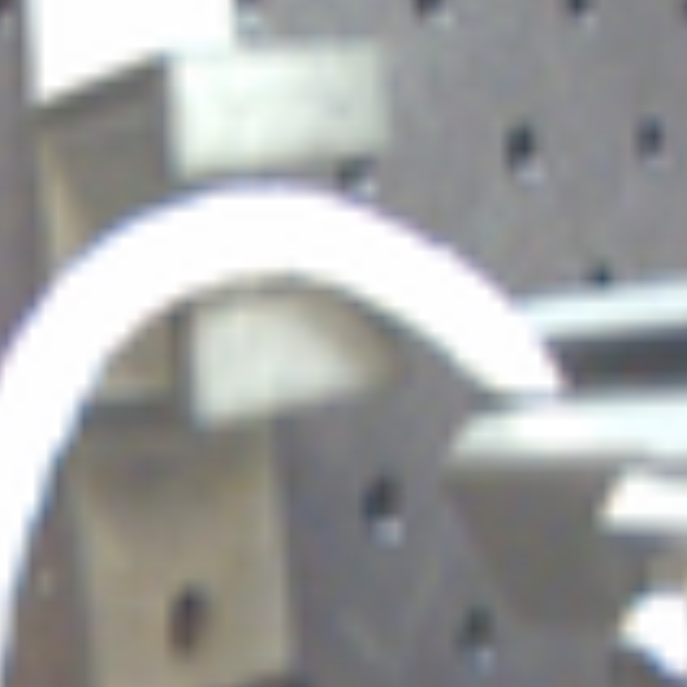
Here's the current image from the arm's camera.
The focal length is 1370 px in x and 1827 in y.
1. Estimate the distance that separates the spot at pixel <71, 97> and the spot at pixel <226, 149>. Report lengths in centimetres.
approx 1.9 centimetres
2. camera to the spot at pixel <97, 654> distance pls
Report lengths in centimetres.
Roughly 14.3 centimetres from the viewpoint.
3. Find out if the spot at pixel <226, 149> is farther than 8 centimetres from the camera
Yes
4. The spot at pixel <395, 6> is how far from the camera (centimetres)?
Close to 18.2 centimetres.
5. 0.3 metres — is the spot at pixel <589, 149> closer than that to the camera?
Yes
